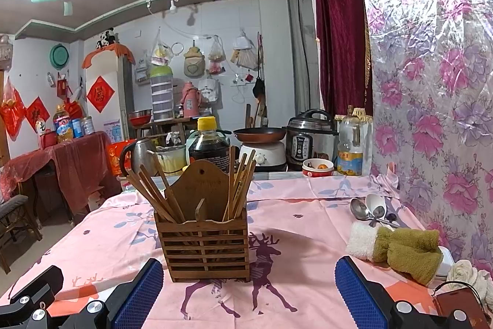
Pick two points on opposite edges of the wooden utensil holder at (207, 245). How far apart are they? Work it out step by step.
Real size ≈ 20.4 cm
Opposite edges: (190, 163), (193, 281)
Apparent size = sqrt((193 - 190)^2 + (281 - 163)^2) = 118 px
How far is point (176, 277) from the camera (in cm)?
36.8
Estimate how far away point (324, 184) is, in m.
0.730
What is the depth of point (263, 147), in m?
0.989
